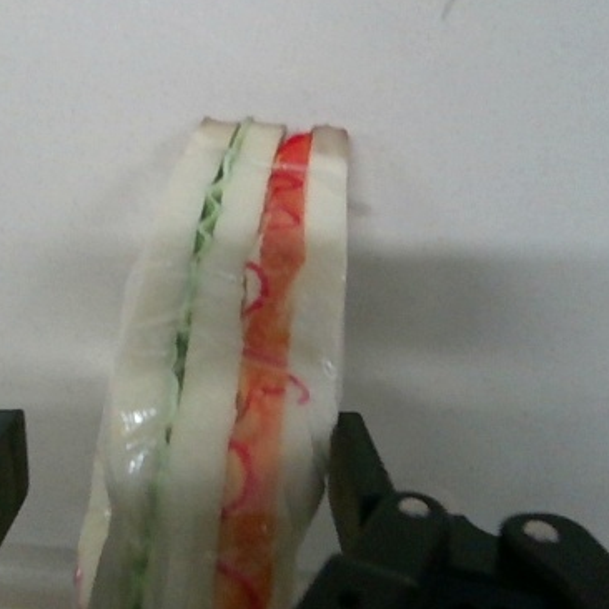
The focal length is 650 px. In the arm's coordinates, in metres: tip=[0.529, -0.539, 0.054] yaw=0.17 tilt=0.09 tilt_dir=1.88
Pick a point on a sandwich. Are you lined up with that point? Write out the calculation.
Sandwich: pixel (225, 383)
Going straight down, the gripper lands at: (181, 431)
Error right in the picture: about 0.011 m
Error up in the picture: about 0.019 m
Picture right, in the arm's axes = (cos(yaw), sin(yaw)) = (cos(0.17), sin(0.17)) = (0.986, 0.169)
Picture up, in the arm's axes = (-sin(yaw), cos(yaw)) = (-0.169, 0.986)
Move = error right * picture right + error up * picture up = 0.011 * (0.986, 0.169) + 0.019 * (-0.169, 0.986) = (0.008, 0.021) m
Goal = tip + move = (0.529, -0.539) + (0.008, 0.021) = (0.537, -0.518) m
Length of the move = sqrt(0.008^2 + 0.021^2) = 0.022 m
Lined up (within 0.02 m)? 0.022 >= 0.02, so no
